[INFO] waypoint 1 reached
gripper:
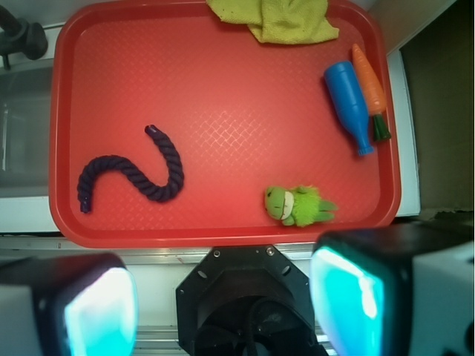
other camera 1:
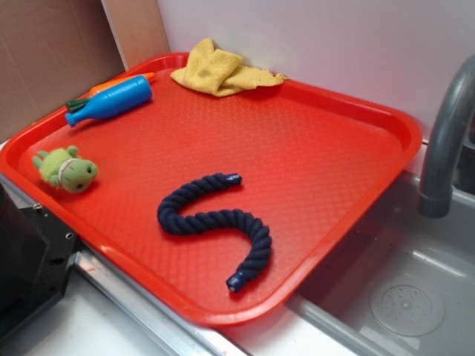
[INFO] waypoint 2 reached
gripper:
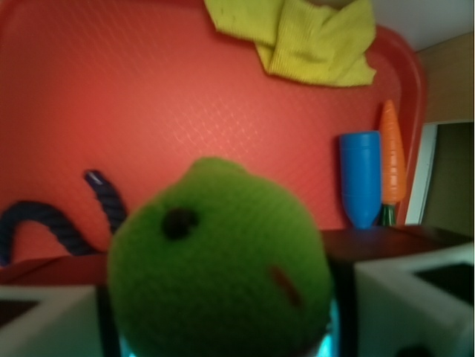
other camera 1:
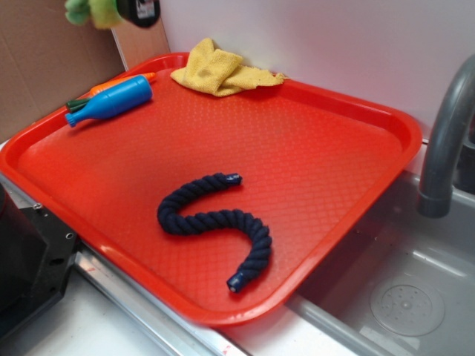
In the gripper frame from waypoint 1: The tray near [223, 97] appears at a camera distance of 29.5 cm.
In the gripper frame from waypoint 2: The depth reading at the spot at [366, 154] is 19.8 cm.
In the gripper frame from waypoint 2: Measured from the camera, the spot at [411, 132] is 21.1 cm away.
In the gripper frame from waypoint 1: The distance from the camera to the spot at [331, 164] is 29.4 cm.
